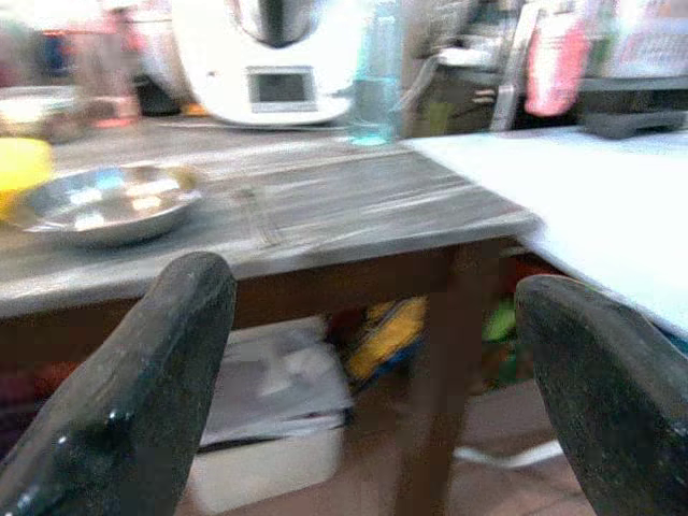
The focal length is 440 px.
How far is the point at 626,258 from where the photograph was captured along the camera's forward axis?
0.37 metres

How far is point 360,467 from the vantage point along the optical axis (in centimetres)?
97.1

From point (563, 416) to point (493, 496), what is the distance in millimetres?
984

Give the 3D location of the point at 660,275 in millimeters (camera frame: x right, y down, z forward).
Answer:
(251, 15, 347)

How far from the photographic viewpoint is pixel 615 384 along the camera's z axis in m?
0.07

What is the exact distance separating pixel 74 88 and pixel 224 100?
0.24 meters

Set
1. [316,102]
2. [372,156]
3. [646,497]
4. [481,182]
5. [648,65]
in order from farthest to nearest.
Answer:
[648,65]
[316,102]
[372,156]
[481,182]
[646,497]

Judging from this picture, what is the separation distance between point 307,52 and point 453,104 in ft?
1.14

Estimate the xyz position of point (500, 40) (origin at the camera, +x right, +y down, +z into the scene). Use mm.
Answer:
(277, -392, 784)

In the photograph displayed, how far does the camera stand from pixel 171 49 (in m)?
0.79

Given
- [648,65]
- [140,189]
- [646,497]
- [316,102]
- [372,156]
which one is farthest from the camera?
[648,65]

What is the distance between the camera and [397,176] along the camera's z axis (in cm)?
52.3

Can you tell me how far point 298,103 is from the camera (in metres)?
0.70

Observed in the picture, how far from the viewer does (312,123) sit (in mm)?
715

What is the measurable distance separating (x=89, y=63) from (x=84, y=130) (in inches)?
4.15

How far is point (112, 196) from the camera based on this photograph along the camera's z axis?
1.388ft

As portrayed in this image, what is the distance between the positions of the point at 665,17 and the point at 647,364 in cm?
97.0

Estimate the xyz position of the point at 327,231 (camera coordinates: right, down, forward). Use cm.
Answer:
(-1.7, -2.2, 38.7)

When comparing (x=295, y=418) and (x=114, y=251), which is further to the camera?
(x=295, y=418)

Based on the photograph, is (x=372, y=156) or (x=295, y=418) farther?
(x=295, y=418)

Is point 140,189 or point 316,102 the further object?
point 316,102

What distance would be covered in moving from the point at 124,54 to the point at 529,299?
87.2cm

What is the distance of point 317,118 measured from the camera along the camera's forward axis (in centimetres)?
69.8
